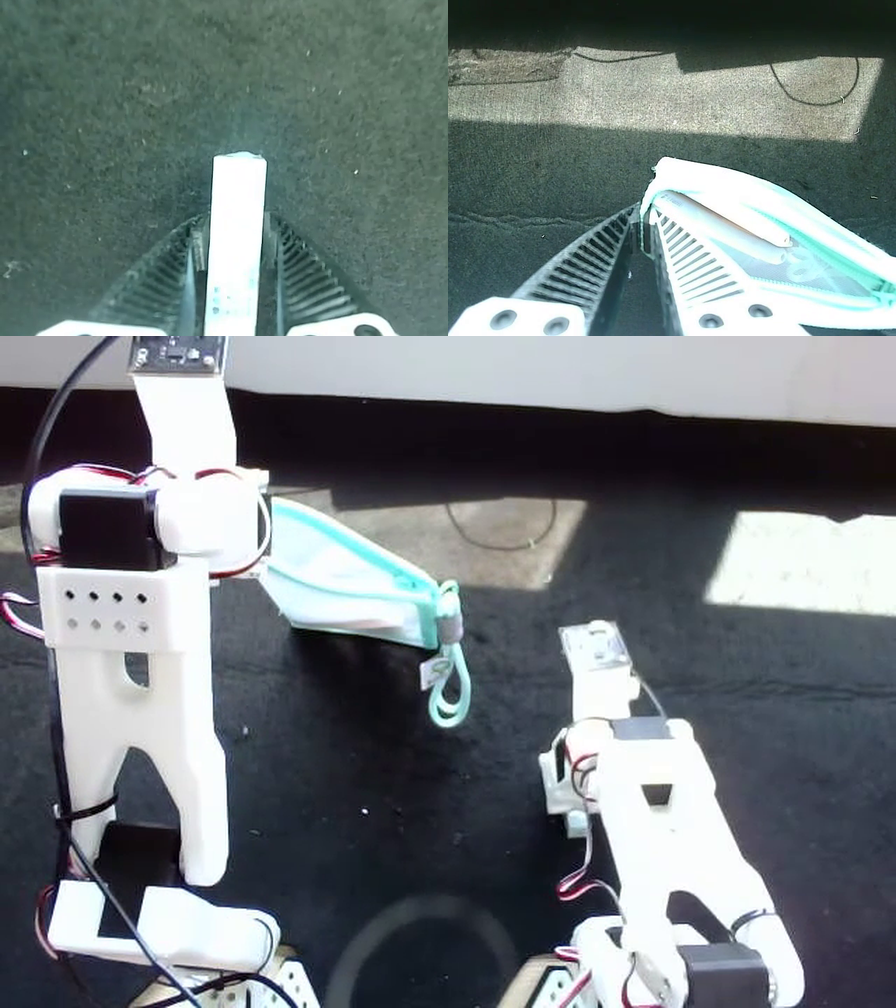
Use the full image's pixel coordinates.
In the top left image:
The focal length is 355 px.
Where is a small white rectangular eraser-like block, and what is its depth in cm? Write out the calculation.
Pixel: (236, 247)
Edges: (208, 250), (260, 253)
Apparent size = sqrt((260 - 208)**2 + (253 - 250)**2) = 52 px
Physical size ~ 1.7 cm
Depth = focal length * physical size / apparent size = 355 * 1.7 / 52 = 11.6 cm
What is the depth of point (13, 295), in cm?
14.6
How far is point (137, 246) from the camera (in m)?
0.140
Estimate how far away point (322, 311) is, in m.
0.086
